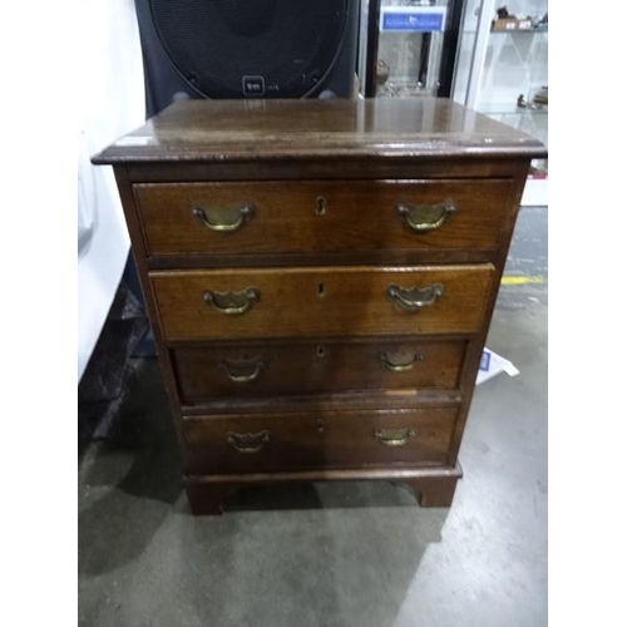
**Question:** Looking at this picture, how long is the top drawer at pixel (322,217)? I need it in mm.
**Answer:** 514 mm.

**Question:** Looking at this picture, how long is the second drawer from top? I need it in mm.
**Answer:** 503 mm.

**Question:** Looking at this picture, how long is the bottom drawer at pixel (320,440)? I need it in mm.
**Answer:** 471 mm.

